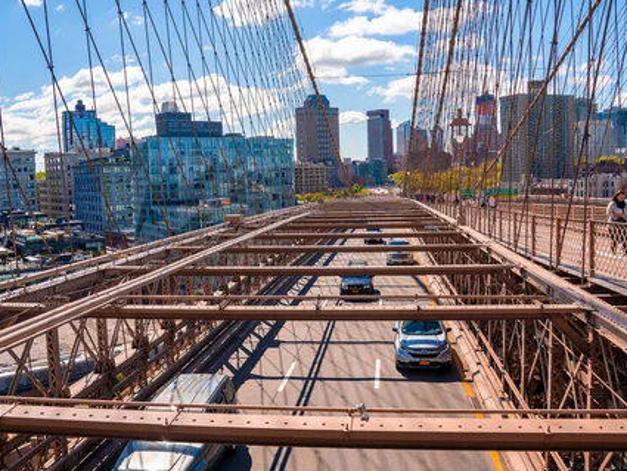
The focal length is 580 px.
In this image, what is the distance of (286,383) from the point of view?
1391 centimetres

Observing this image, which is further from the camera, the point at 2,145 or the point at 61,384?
the point at 2,145

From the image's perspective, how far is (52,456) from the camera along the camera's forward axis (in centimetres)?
788

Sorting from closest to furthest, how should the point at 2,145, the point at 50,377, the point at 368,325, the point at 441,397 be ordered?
the point at 50,377 → the point at 2,145 → the point at 441,397 → the point at 368,325

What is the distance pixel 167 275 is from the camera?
9054mm

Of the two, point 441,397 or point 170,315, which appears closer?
point 170,315

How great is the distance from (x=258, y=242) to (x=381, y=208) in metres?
19.9

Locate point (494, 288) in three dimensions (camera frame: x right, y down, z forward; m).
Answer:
(4.43, 1.30, 14.26)

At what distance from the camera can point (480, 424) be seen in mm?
3682

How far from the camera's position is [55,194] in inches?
1506

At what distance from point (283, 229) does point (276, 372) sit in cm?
573

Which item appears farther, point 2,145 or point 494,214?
point 494,214

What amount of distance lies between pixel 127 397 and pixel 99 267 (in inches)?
88.9

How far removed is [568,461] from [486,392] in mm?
4422

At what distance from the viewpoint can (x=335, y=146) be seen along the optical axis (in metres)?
66.9

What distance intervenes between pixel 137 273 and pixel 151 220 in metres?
28.9

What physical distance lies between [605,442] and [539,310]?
330cm

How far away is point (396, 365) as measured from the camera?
15.5 meters

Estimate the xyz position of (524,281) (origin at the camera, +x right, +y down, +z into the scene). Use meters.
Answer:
(3.57, 0.77, 9.88)

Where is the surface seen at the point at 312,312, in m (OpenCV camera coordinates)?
(-0.02, 0.98, 7.41)

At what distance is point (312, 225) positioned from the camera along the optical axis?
20060mm

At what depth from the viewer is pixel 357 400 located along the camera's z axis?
1286cm

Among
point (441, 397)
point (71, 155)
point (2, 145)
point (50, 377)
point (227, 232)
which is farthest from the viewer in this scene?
point (71, 155)
